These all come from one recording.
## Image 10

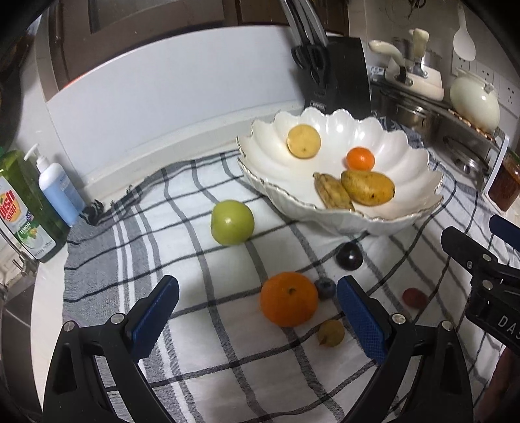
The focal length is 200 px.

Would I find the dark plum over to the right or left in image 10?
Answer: right
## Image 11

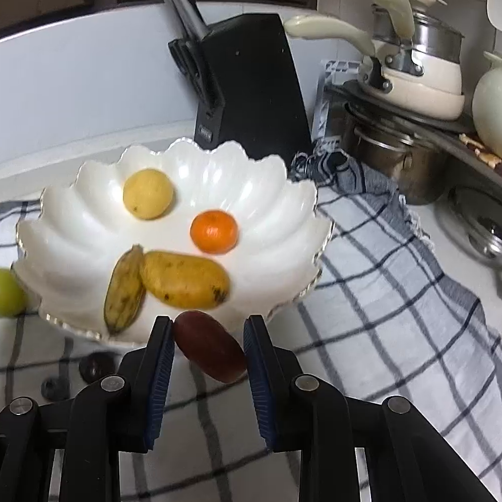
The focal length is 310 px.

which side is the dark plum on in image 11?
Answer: left
